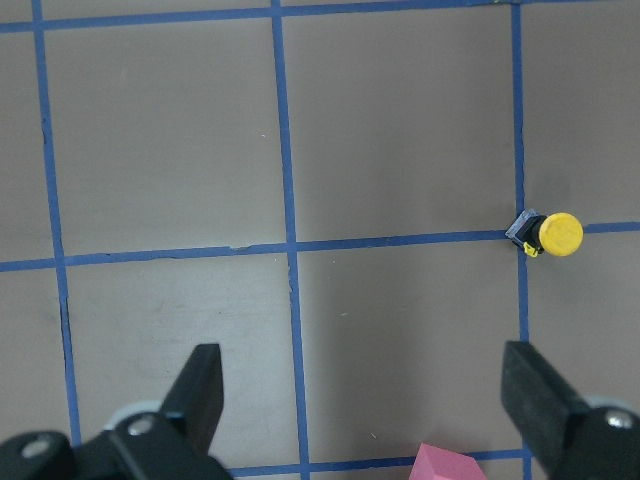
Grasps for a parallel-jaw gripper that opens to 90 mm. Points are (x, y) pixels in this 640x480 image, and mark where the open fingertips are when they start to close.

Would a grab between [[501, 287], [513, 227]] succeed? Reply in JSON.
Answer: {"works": false, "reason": "slips"}

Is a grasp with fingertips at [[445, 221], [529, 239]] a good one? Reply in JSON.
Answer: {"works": false, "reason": "finger_hits_object"}

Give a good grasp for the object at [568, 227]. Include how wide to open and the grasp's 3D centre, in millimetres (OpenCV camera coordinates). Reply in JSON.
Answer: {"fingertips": [[541, 263], [550, 202]], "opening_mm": 58, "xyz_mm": [204, -5, 438]}

